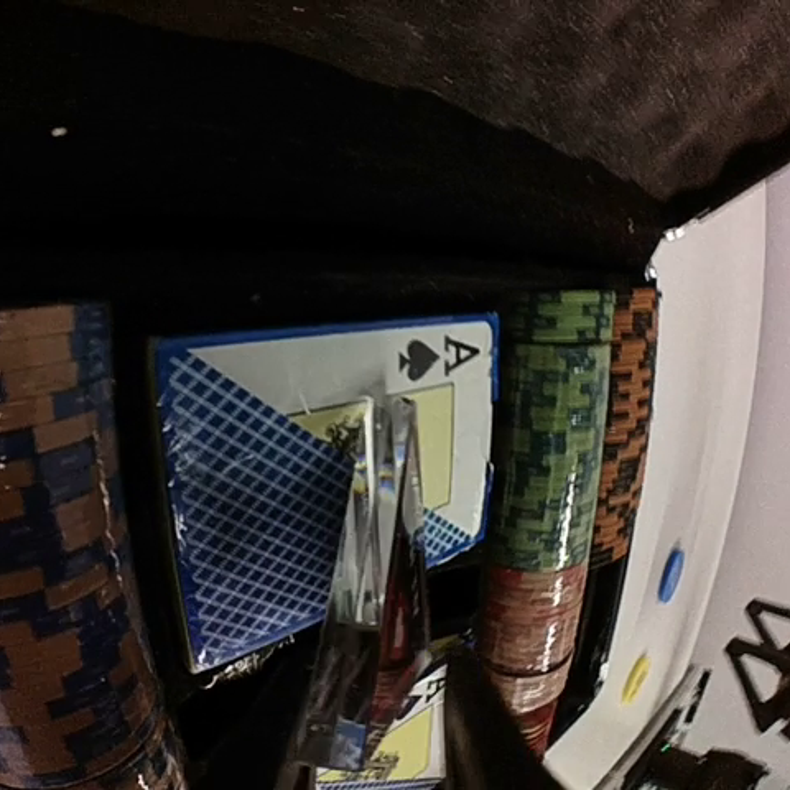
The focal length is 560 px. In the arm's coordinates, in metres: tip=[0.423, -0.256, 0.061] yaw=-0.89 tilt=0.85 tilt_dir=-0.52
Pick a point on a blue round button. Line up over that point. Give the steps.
Blue round button: pixel (673, 566)
Going straight down, the gripper lands at: (360, 662)
Gap right in the image ≈ 0.391 m
Gap up in the image ≈ -0.153 m (as if seen from straight overhead; perspective puts the point's pixel above the landing spot)
Image right, in the arm's axes = (cos(yaw), sin(yaw)) = (cos(-0.89), sin(-0.89)) = (0.629, -0.777)
Image up, in the arm's axes = (-sin(yaw), cos(yaw)) = (0.777, 0.629)
Move = gap right × image right + gap up × image up = 0.391 × (0.629, -0.777) + (-0.153) × (0.777, 0.629) = (0.127, -0.400) m
New position = tip + move = (0.423, -0.256) + (0.127, -0.400) = (0.550, -0.656) m
Distance to move = √(0.127² + (-0.400)²) = 0.420 m
Lined up already (within 0.02 m)? 0.420 ≥ 0.02, so no
